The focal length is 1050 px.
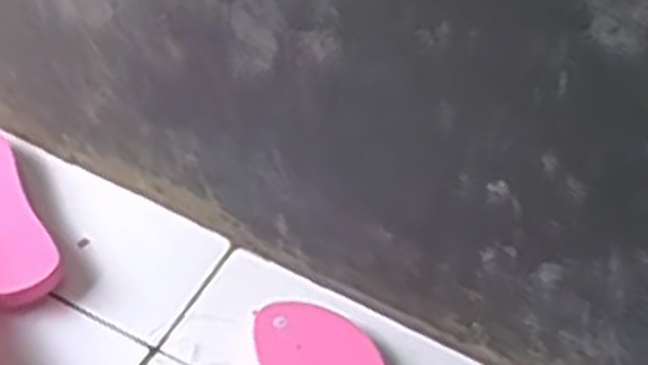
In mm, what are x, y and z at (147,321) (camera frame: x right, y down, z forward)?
(-156, 123, 919)

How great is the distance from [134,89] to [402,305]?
30.2cm

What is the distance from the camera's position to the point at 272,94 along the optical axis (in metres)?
0.836

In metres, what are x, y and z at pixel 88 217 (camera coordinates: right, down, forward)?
(-0.222, 0.033, 0.985)

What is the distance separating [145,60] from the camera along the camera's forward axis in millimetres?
888

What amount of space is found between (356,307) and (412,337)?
0.056 metres

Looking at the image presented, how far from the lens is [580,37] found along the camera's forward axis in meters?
0.666

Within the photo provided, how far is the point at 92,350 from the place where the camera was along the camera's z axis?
0.897m

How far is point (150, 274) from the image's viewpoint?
37.53 inches

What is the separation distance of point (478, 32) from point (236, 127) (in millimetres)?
260

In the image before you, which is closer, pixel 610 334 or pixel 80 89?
pixel 610 334

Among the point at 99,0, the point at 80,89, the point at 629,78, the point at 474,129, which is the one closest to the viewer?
the point at 629,78

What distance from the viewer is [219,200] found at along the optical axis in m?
0.959

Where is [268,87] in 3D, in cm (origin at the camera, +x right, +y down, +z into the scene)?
(-4.4, -7.5, 83.2)

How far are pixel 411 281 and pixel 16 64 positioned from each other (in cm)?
42.3

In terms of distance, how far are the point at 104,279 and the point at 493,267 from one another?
0.354 metres

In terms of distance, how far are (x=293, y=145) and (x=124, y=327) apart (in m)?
0.225

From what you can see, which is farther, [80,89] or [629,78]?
[80,89]

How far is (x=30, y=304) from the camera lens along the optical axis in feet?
2.993

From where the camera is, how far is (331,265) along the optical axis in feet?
3.050

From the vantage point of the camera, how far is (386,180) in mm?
833

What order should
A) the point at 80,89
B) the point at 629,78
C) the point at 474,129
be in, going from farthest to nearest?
1. the point at 80,89
2. the point at 474,129
3. the point at 629,78

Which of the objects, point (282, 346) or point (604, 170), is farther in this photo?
point (282, 346)
